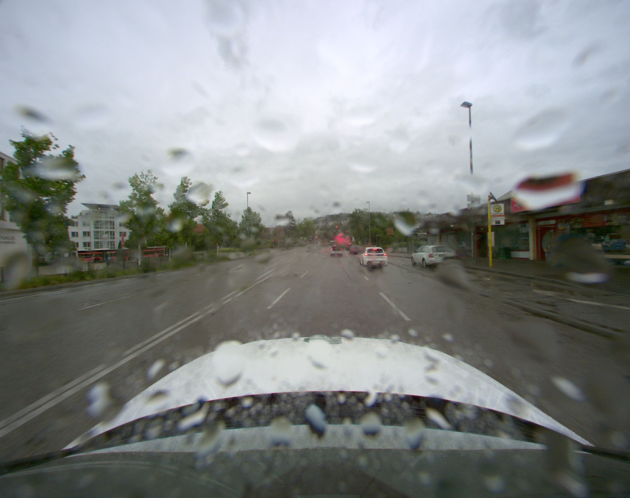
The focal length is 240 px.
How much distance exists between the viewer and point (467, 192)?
1479 cm

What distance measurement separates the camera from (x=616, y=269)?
9695 mm

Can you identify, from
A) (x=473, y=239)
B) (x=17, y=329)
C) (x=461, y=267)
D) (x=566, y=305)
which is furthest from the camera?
(x=473, y=239)

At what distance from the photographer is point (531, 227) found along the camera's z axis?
15590mm

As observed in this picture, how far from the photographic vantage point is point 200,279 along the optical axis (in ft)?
36.5

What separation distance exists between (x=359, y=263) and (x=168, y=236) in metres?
31.3

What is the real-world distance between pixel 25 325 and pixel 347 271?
11.7 m

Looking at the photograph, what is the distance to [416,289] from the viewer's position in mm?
8075

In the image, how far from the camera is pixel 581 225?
13089 millimetres

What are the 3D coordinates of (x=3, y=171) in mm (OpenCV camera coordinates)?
(-12063, -2881, 9000)

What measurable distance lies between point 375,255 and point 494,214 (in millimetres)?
7008

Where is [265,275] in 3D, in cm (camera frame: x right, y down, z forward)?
(-288, 143, 1250)

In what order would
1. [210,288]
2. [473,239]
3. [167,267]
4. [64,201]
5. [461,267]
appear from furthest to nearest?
[473,239] → [167,267] → [461,267] → [64,201] → [210,288]

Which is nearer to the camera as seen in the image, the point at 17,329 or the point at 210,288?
the point at 17,329

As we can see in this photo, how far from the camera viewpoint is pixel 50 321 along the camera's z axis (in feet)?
16.1

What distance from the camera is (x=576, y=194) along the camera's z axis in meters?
11.2

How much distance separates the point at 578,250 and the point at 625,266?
3.25 m

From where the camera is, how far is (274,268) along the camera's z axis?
1608 cm

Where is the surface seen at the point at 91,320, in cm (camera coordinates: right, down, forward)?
(-504, 158, 521)

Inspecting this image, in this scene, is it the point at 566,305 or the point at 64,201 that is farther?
the point at 64,201

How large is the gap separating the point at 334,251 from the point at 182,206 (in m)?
18.9

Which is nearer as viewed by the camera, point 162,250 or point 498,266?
point 498,266

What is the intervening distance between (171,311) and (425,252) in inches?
558
